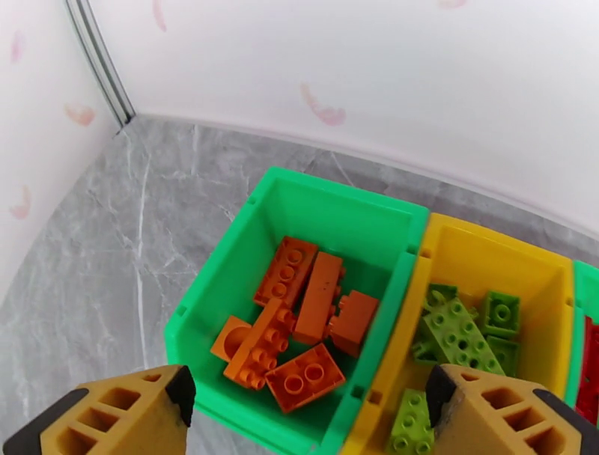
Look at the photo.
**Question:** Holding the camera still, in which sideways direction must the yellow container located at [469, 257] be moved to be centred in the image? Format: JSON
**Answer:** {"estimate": "left"}

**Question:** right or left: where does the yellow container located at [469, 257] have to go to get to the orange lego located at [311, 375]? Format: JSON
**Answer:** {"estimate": "left"}

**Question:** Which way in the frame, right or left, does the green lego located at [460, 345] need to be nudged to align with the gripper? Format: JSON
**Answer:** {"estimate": "left"}

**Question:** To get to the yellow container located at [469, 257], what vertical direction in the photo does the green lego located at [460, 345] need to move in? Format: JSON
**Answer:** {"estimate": "up"}

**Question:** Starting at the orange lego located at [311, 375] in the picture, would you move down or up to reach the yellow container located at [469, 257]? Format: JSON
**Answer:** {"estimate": "up"}

